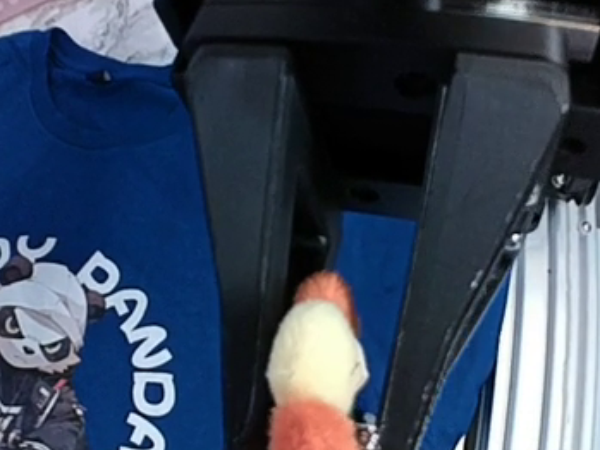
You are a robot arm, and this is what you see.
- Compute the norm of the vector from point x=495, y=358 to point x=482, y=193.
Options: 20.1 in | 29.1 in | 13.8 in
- 13.8 in
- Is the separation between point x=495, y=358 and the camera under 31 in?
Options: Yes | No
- Yes
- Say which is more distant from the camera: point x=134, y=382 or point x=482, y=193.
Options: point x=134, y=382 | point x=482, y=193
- point x=134, y=382
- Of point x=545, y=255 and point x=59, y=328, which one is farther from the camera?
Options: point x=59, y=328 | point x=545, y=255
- point x=545, y=255
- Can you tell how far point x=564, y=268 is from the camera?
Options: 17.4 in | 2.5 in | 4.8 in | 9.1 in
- 17.4 in
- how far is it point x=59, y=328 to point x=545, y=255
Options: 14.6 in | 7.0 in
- 14.6 in
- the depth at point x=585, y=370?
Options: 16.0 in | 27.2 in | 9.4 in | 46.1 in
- 16.0 in
